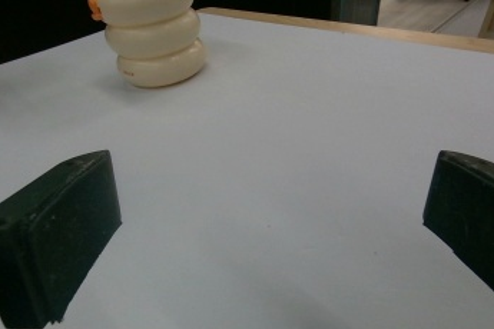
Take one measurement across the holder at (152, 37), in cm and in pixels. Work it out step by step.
True span ≈ 9.6 cm
Edges: (109, 43), (202, 43)
Span in pixels = 202 − 109 = 93 px
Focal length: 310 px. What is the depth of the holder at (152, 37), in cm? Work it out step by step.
Depth = focal length × true span / span in pixels = 310 × 9.6 / 93 = 32.0 cm
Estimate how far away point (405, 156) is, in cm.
21.2
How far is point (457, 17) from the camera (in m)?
2.369
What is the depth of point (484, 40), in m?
0.379
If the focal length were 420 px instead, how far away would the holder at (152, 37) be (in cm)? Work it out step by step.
Depth = focal length × true span / span in pixels = 420 × 9.6 / 93 = 43.4 cm
